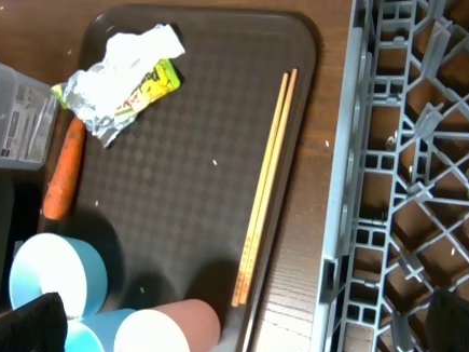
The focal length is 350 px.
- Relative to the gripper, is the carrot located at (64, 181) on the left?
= yes
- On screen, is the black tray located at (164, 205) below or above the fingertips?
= above
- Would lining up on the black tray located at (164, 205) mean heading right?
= no
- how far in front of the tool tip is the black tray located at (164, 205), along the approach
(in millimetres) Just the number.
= 281
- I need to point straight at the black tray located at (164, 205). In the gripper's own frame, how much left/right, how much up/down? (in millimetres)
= left 97, then down 107
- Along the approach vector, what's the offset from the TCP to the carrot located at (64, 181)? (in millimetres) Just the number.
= 318
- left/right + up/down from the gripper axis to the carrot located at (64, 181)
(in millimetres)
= left 227, then down 93
